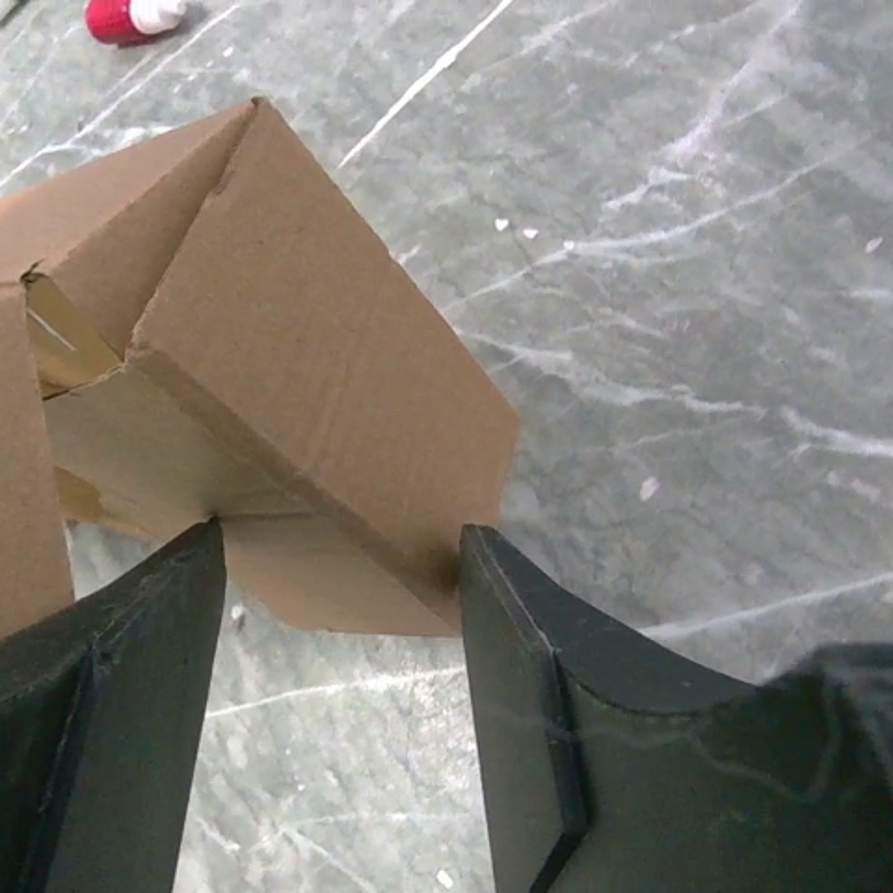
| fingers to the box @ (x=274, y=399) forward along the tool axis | 0.006 metres |
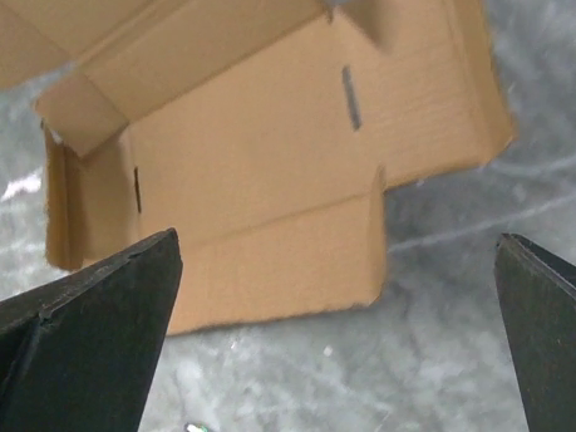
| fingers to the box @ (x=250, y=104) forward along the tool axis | 0.145 metres |
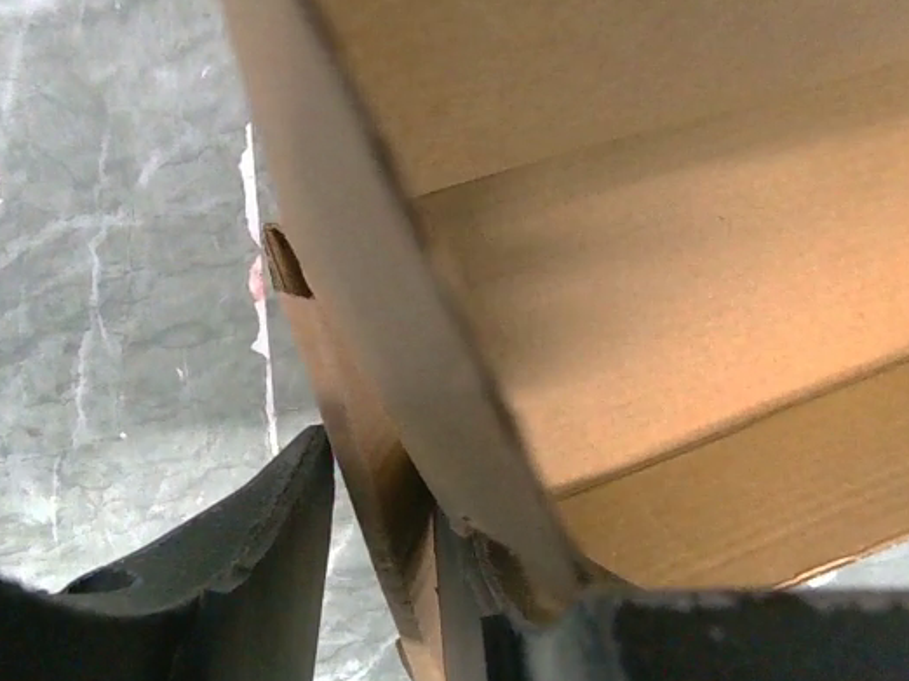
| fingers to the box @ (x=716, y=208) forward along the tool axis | 0.060 metres |
